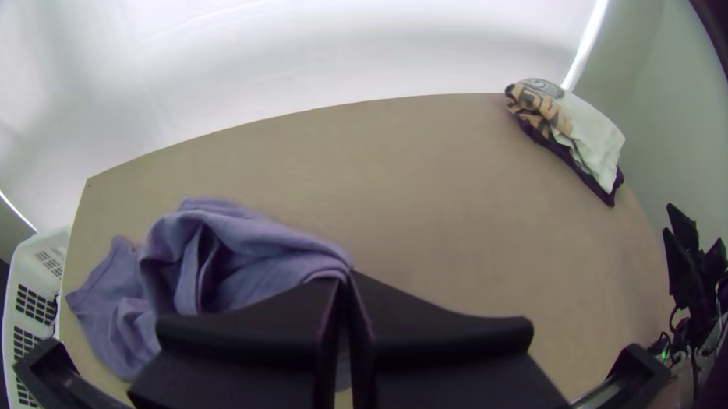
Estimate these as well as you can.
Q1. Give the depth of the point at (309, 82) relative to the camera. Report lengths in inches.
A1. approx. 18.1 in

Q2. Compute the depth of the point at (376, 108) in camera coordinates. Report lengths in inches.
A2. approx. 18.1 in

Q3. What's the camera's distance to the point at (443, 157) (inches)?
A3. approx. 15.8 in

Q4. The point at (372, 197) closer than 30 in to the lens? (yes/no)
A4. yes

Q5. Find the distance between the point at (436, 201) and the camera. Report lengths in inches.
A5. approx. 13.9 in

